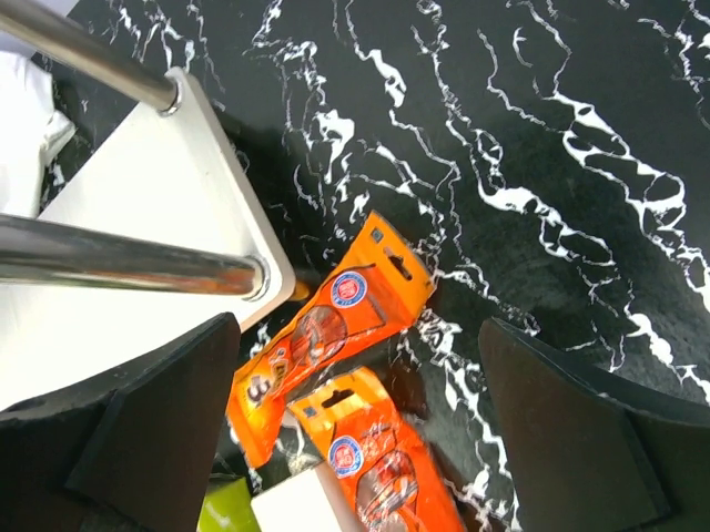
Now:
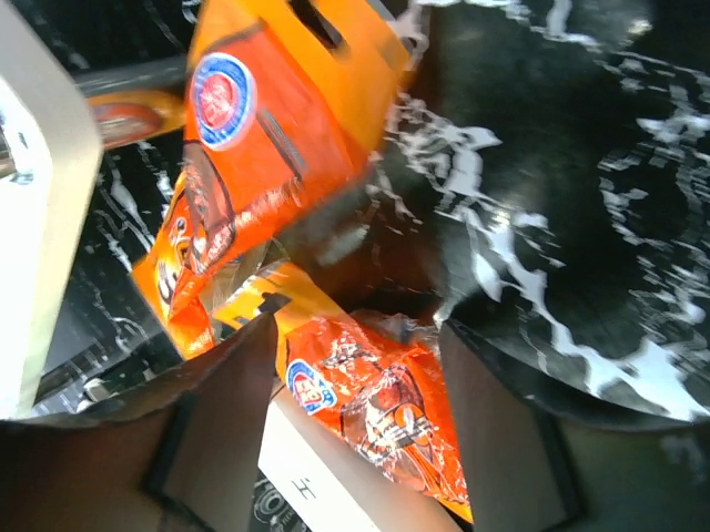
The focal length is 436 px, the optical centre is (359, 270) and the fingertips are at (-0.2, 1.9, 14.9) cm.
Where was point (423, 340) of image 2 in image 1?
[419, 435]
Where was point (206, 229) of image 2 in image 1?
[324, 344]
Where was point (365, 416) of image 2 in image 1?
[373, 487]
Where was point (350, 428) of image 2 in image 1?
[360, 494]
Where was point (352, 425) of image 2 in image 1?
[363, 492]
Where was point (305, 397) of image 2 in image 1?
[342, 461]
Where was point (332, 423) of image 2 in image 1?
[351, 487]
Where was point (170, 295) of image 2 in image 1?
[258, 394]
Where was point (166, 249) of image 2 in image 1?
[262, 368]
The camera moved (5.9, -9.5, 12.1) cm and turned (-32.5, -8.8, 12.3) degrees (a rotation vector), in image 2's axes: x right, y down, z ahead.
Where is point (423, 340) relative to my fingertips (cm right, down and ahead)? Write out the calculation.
Match in image 1: (419, 435)
Lens distortion: small
Without the rotation = (419, 435) rotated by (32.5, 8.8, -12.3) degrees = (494, 158)
Disparity in y = 158 - 340 = -182 px
Pixels from centre = 158 - 270 = -112 px
Depth = (focal length × move down - pixels from centre × move ahead) / disparity = (436 × (-9.5) - (-112) × 12.1) / (-182) = (-4142 - (-1355.2)) / (-182) = -2786.8 / (-182) = 15.3 cm
Right of the camera = (x - centre x) × depth / focal length = (423 - 359) × 15.3 / 436 = 2.2 cm
Down from the camera = (y - centre y) × depth / focal length = (340 - 270) × 15.3 / 436 = 2.5 cm
Offset = (right, down, depth) - fingertips = (2.2, 2.5, 15.3) - (-0.2, 1.9, 14.9) = (2.4, 0.6, 0.4) cm
Is that point where the fingertips would close? maybe
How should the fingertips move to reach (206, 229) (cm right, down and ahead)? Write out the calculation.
Match in image 1: (324, 344)
Lens distortion: small
Without the rotation = (324, 344) rotated by (32.5, 8.8, -12.3) degrees = (382, 86)
Disparity in x = 382 - 206 = 176 px
Pixels from centre = 382 - 359 = 23 px
Depth = (focal length × move right - pixels from centre × move ahead) / disparity = (436 × 5.9 - 23 × 12.1) / 176 = (2572.4 - 278.3) / 176 = 2294.1 / 176 = 13.0 cm
Right of the camera = (x - centre x) × depth / focal length = (206 - 359) × 13.0 / 436 = -4.6 cm
Down from the camera = (y - centre y) × depth / focal length = (229 - 270) × 13.0 / 436 = -1.2 cm
Offset = (right, down, depth) - fingertips = (-4.6, -1.2, 13.0) - (-0.2, 1.9, 14.9) = (-4.4, -3.1, -1.9) cm
Is that point where the fingertips would close? no
